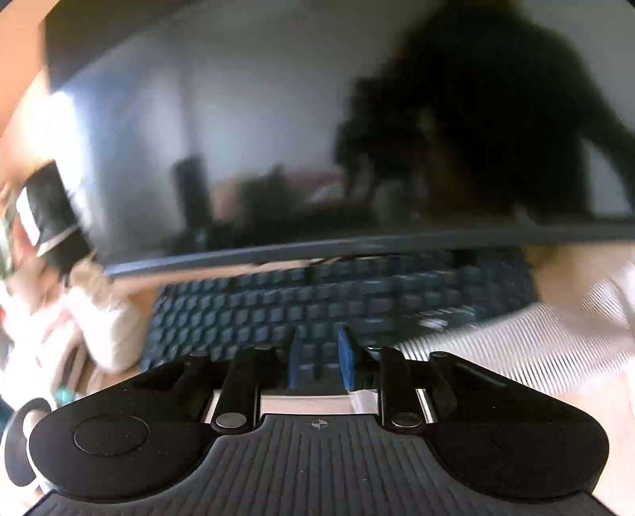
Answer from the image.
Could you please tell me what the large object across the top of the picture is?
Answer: A monitor
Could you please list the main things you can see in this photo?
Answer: Monitor, keyboard, desk, gripper, assorted clutter
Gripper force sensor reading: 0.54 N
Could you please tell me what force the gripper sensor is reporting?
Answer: The gripper force sensor is reporting 0.54 N.
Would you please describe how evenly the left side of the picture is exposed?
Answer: The left side is uneven, with some areas so bright that they look washed out.
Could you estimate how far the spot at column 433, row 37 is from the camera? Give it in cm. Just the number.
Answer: 15.1
